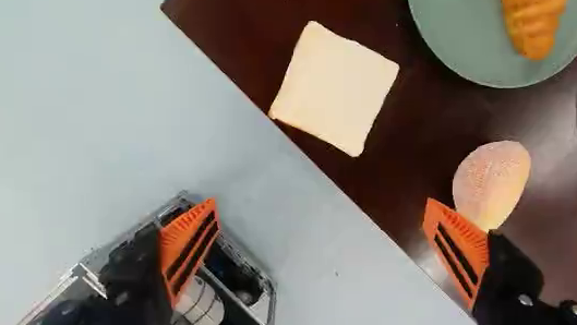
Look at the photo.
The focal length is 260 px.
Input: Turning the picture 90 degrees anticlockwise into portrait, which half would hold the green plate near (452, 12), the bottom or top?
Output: Top.
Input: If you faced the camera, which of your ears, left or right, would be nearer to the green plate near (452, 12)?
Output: Left.
